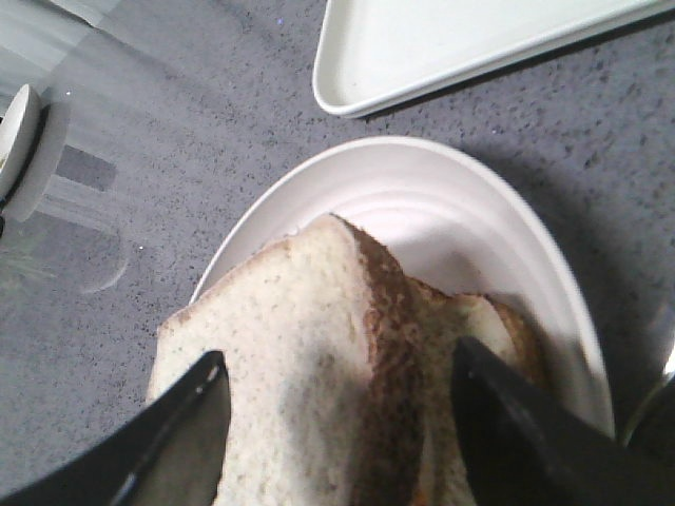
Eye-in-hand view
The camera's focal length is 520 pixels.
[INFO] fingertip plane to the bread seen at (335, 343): 8 millimetres.
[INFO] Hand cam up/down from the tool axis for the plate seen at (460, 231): Up.
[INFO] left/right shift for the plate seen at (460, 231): Right by 36 millimetres.
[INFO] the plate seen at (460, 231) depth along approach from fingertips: 55 millimetres.
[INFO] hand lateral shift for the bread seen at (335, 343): Left by 3 millimetres.
